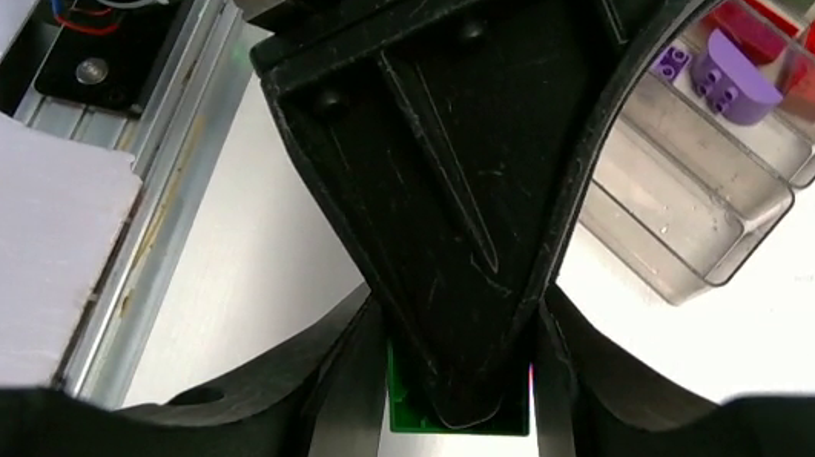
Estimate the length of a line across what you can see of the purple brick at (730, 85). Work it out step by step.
True size ~ 5.8 cm
Opposite edges: (701, 54), (761, 118)
Apparent size = sqrt((761 - 701)**2 + (118 - 54)**2) = 88 px
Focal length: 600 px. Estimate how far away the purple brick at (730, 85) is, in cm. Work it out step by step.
Distance from the camera = focal length * true size / apparent size = 600 * 5.8 / 88 = 39.5 cm
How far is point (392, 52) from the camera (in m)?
0.105
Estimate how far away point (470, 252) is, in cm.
11.4
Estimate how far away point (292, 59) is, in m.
0.106
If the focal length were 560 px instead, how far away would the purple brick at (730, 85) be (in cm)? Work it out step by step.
Distance from the camera = focal length * true size / apparent size = 560 * 5.8 / 88 = 36.9 cm
